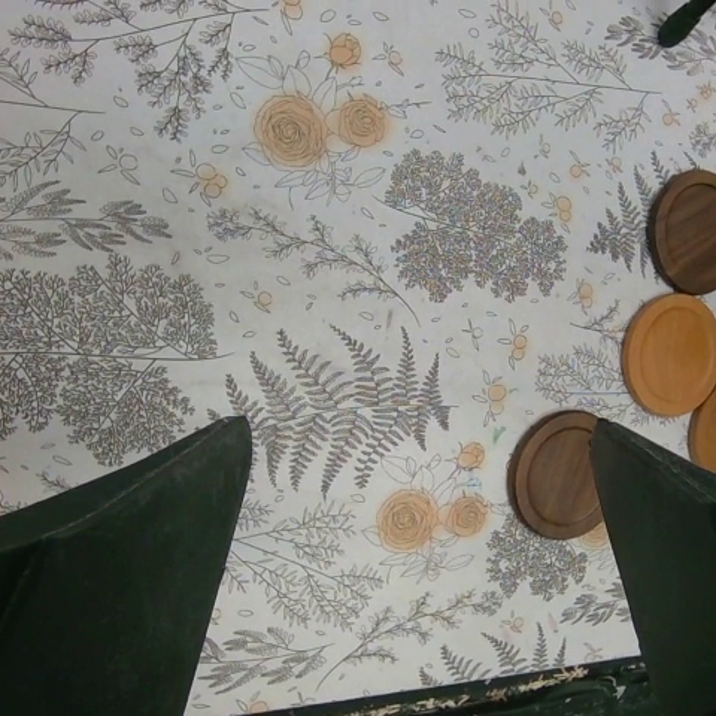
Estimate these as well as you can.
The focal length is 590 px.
1. When the wood coaster near <698, 224> is dragged toward the photo's centre, which side of it trails, left or right?
A: left
B: right
B: right
2. Of two statements, 'the dark brown coaster near <549, 470> is left of the centre' and 'the dark brown coaster near <549, 470> is right of the centre', which is true, the first or the second?
A: the second
B: the first
A: the second
